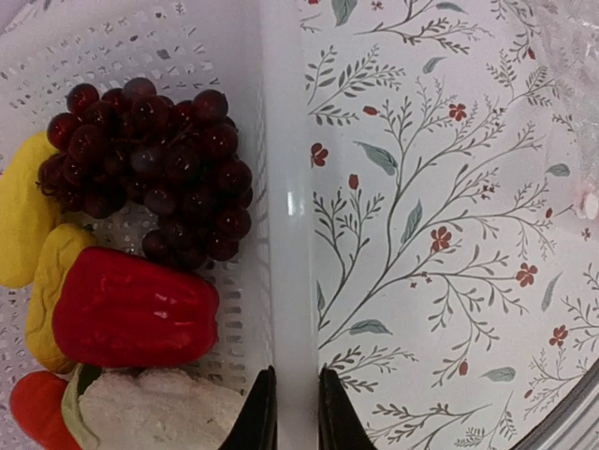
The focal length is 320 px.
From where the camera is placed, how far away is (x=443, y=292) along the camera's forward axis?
7.33 inches

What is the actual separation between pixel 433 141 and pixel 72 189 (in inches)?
8.86

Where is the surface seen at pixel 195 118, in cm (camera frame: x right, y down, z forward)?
(-5.2, -5.2, 15.1)

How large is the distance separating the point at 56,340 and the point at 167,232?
0.289 feet

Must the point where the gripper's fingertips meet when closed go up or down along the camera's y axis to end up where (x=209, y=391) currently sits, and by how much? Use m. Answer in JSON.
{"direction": "down", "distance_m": 0.035}

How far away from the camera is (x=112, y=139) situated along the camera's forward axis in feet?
0.489

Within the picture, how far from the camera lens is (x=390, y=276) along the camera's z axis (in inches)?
7.49

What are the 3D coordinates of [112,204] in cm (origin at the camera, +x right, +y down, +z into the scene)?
(-10.4, -0.9, 16.0)

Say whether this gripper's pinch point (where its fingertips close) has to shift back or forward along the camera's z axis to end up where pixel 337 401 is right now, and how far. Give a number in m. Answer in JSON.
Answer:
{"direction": "back", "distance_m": 0.023}

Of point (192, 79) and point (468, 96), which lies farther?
point (192, 79)

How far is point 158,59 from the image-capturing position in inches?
8.51

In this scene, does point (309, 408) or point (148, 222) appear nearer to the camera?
point (309, 408)

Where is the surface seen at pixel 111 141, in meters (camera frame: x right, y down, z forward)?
(-0.099, -0.043, 0.148)

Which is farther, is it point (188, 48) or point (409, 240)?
point (188, 48)

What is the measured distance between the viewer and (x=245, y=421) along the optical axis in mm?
64

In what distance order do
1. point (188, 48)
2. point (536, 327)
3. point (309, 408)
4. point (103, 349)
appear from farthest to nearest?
point (188, 48), point (536, 327), point (103, 349), point (309, 408)

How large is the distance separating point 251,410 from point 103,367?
116mm

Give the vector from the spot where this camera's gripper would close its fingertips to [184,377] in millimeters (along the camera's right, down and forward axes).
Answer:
(-57, 28, 49)

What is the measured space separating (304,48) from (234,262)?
0.153 m

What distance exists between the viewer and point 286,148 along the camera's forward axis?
0.092 meters

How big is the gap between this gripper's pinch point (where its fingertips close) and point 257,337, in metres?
0.092

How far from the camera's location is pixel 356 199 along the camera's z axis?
0.195 metres

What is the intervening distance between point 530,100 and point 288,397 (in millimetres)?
252

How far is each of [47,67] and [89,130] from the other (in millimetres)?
207

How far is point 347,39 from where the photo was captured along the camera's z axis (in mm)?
202

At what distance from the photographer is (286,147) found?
9.2 cm

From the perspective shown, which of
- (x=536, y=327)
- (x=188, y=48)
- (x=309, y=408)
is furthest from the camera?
(x=188, y=48)
